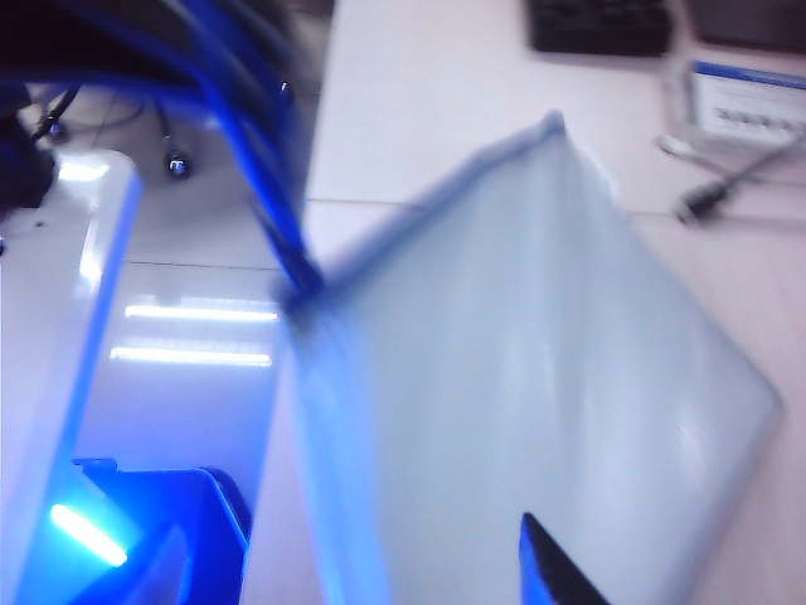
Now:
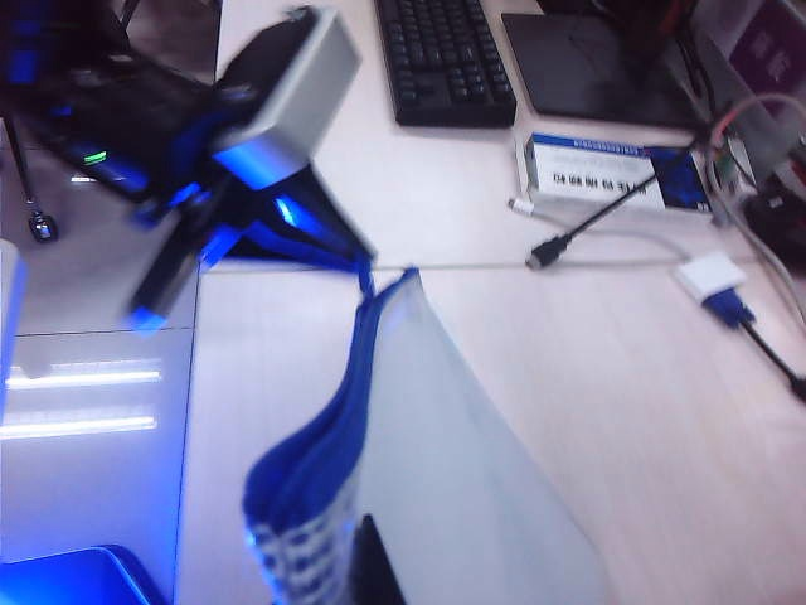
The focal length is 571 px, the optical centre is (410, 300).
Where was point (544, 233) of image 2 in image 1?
[699, 180]
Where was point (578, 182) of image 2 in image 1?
[747, 120]
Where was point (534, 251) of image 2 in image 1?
[686, 201]
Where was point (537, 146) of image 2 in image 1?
[696, 78]
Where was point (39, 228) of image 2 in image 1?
[174, 164]
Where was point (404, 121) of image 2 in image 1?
[539, 45]
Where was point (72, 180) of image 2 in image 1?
[206, 121]
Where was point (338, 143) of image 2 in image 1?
[461, 67]
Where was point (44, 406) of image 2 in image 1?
[167, 332]
